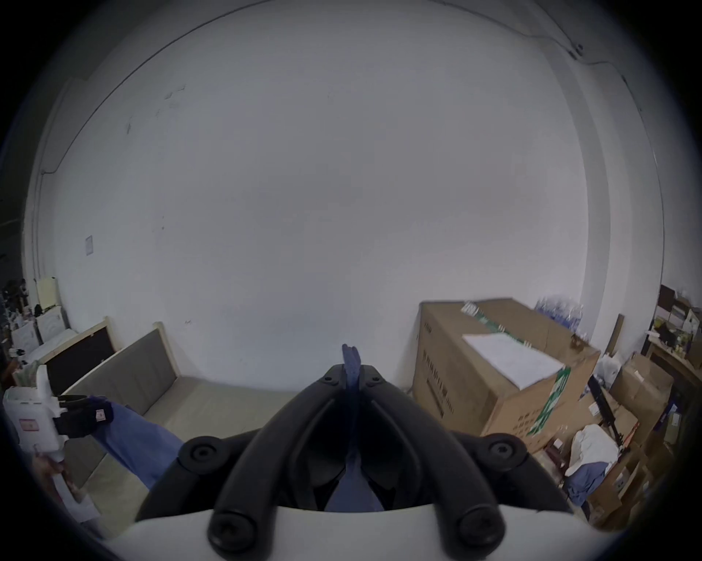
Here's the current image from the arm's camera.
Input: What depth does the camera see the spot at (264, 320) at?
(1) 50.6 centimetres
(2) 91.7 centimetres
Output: (2) 91.7 centimetres
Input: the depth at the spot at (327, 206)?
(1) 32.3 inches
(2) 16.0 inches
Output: (1) 32.3 inches
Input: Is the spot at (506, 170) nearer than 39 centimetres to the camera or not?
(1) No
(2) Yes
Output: (1) No
